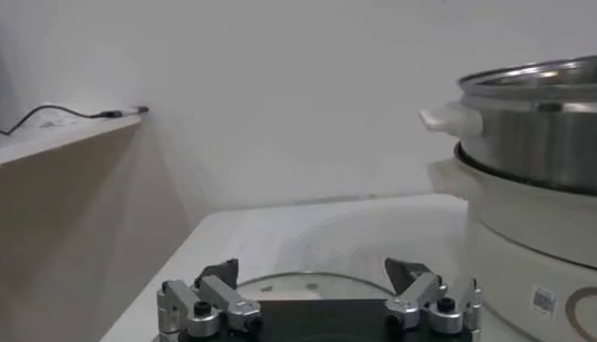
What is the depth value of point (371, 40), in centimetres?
62.0
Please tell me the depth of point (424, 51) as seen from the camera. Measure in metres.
0.614
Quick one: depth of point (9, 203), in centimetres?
79.9
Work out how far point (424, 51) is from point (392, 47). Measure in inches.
2.1
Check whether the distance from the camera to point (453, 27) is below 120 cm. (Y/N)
Y
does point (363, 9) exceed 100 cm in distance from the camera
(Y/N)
N
